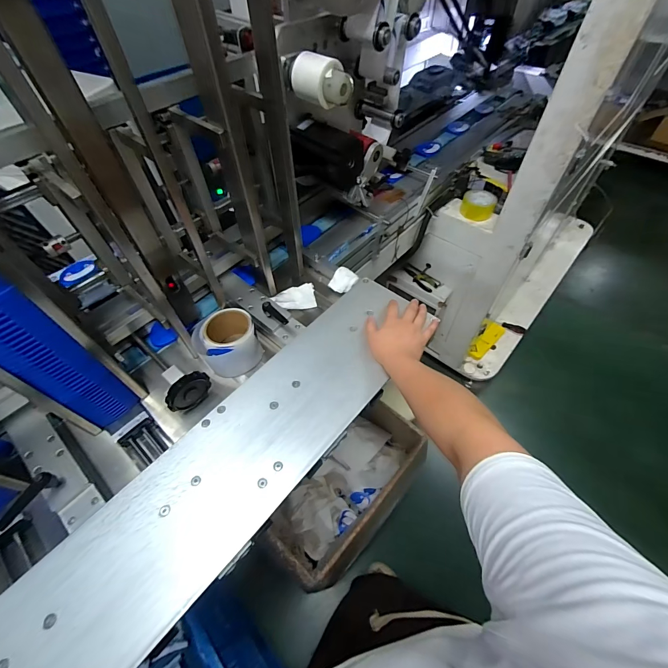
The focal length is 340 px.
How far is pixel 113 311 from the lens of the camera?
629mm

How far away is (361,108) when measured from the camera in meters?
0.833

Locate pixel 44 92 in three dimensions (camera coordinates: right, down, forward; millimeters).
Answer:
(-304, -254, 353)

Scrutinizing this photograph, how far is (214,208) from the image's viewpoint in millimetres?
663

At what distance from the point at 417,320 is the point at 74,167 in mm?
510

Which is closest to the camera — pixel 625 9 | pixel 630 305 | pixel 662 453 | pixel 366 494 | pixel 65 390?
pixel 65 390

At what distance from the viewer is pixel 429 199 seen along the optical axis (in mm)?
1003

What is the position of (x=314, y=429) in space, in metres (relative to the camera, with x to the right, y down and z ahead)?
(-0.030, 0.145, 0.511)

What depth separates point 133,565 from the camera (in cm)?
41.4

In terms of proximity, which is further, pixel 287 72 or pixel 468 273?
pixel 468 273

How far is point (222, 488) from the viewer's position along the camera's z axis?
46.5cm

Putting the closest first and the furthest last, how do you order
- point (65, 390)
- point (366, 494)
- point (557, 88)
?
1. point (65, 390)
2. point (557, 88)
3. point (366, 494)

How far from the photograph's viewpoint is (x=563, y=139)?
2.437ft

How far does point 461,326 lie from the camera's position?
1294 mm

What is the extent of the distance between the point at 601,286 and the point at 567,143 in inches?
60.67

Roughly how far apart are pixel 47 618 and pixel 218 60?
70.6 cm

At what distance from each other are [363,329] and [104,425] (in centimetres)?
45.8

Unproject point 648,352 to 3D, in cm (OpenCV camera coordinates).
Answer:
(143.7, 8.5, 153.1)

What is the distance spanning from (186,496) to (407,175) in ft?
3.189

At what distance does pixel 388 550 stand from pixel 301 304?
37.50 inches

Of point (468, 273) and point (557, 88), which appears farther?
point (468, 273)

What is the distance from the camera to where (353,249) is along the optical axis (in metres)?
0.835

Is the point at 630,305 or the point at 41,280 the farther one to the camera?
the point at 630,305
